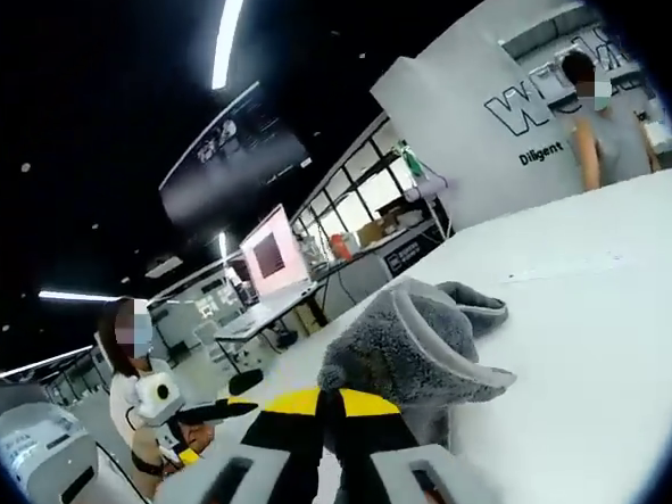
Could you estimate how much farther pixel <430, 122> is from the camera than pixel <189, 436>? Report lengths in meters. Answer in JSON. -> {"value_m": 1.96}
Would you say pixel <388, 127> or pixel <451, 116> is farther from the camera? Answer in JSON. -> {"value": "pixel <388, 127>"}
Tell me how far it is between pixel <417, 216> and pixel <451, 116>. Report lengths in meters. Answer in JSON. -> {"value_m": 1.20}
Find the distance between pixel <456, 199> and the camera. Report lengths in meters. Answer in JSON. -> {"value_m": 2.37}
